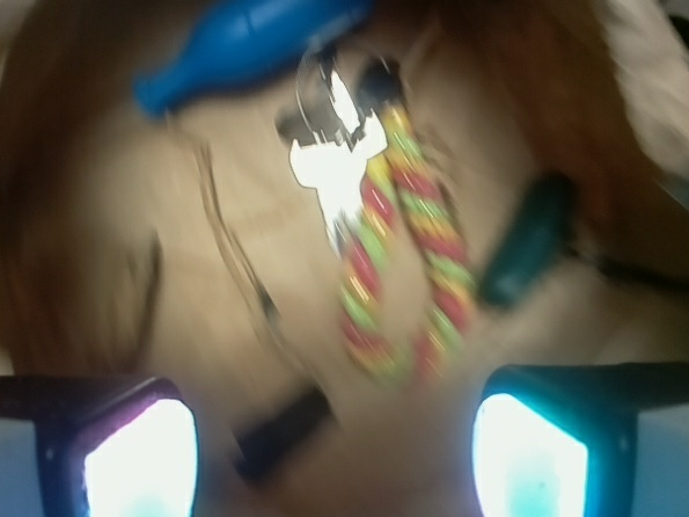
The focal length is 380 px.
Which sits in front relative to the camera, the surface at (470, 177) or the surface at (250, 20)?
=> The surface at (250, 20)
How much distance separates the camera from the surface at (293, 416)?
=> 18.9 cm
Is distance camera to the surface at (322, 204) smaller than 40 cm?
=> Yes
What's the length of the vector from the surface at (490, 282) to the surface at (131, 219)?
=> 17.6 cm
